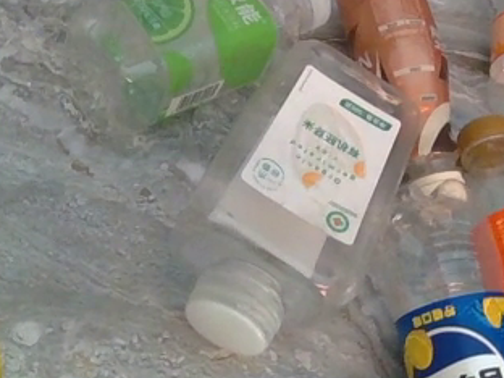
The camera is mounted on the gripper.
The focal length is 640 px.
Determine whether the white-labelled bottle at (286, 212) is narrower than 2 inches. Nope.
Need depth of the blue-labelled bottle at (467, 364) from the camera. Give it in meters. 0.276
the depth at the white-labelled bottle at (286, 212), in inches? 11.2
